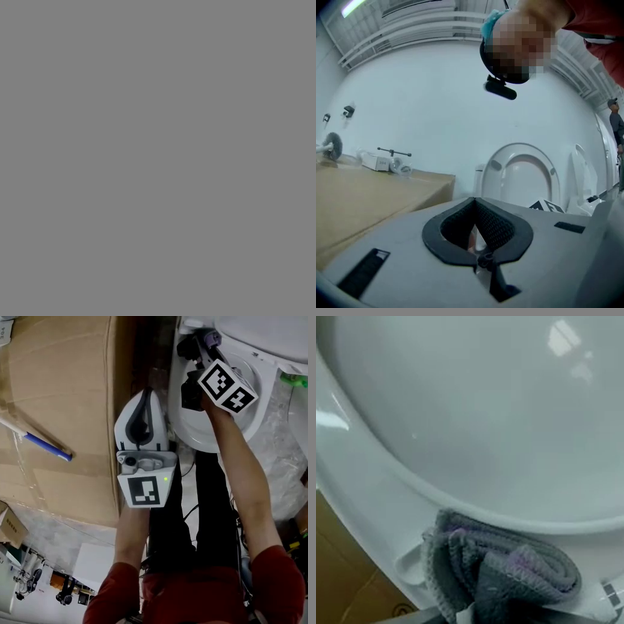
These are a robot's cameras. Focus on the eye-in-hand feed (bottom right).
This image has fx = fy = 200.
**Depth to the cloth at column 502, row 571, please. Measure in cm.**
approx. 7.9 centimetres

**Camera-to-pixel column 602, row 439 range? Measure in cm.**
approx. 9.2 centimetres

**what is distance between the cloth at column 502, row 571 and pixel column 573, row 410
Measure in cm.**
approx. 8.8 centimetres

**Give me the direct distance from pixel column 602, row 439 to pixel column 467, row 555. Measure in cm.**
approx. 9.3 centimetres

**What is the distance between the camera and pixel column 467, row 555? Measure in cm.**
approx. 8.6 centimetres

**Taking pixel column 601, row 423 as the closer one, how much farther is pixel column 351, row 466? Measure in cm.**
approx. 2.7 centimetres

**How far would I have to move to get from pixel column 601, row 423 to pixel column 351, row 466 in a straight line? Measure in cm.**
approx. 14.7 centimetres

